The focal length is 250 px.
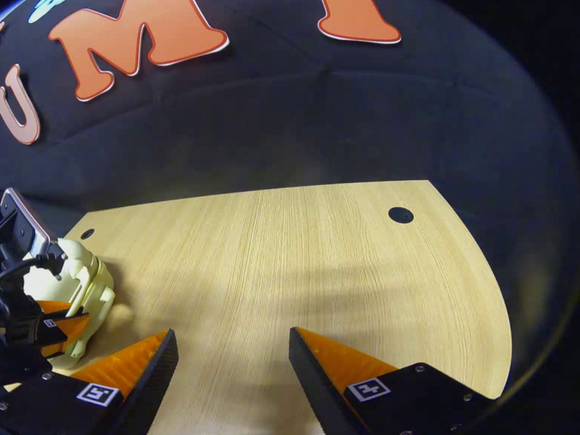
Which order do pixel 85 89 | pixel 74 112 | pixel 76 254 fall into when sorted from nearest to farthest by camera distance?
pixel 76 254 < pixel 85 89 < pixel 74 112

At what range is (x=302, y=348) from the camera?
119 mm

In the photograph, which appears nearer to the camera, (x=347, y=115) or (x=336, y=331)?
(x=336, y=331)

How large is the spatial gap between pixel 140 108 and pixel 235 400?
594 millimetres

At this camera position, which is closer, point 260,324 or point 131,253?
point 260,324

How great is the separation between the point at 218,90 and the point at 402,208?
1.444ft

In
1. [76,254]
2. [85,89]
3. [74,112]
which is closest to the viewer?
[76,254]

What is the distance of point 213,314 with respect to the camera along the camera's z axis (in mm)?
316

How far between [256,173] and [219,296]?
0.322 m

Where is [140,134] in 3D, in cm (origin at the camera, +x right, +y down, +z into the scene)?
(-31.6, -22.0, 43.1)

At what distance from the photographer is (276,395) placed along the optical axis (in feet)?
0.688

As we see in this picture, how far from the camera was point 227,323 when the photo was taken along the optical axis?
0.303 metres

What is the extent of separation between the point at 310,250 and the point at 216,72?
396mm

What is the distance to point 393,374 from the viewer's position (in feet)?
0.248

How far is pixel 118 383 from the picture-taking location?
0.059 meters

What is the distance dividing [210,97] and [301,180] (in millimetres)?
286

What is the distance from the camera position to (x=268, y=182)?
0.561 m

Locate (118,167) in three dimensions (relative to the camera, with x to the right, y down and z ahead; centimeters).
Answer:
(-42.6, -15.8, 49.2)

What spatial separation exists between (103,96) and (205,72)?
0.237 metres

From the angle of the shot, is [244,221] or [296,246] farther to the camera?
[244,221]

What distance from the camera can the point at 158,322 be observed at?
29.9 centimetres

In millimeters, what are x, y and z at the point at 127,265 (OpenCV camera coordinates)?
(-333, 114, 411)

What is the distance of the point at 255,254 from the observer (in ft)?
1.358
